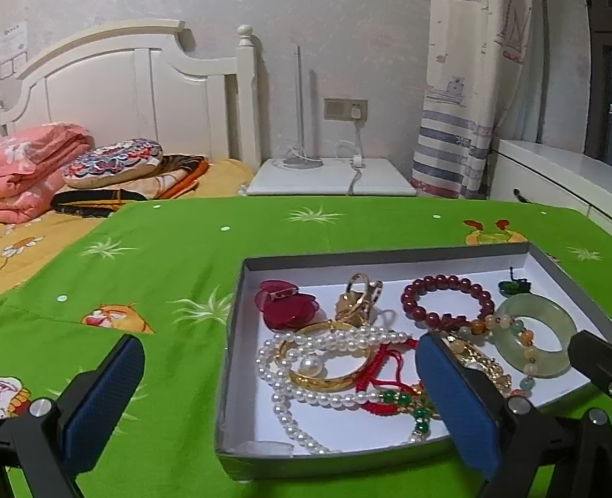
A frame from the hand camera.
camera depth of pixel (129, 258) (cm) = 32.6
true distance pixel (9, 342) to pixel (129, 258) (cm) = 16.4
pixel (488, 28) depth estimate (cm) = 60.3
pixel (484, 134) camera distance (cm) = 75.5
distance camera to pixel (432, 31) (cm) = 89.5
